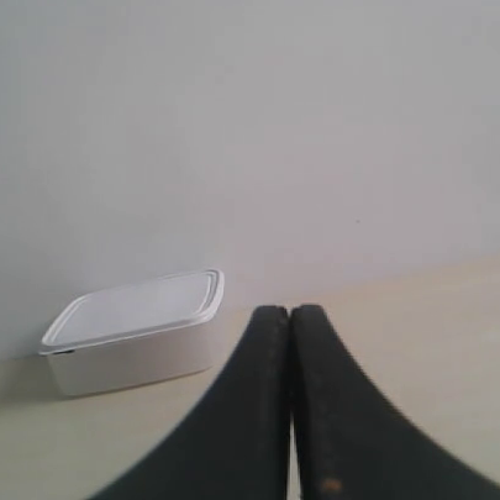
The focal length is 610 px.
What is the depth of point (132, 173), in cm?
70.2
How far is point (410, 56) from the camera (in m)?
0.669
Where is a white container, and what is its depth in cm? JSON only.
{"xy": [136, 347], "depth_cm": 62.5}
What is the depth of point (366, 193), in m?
0.718
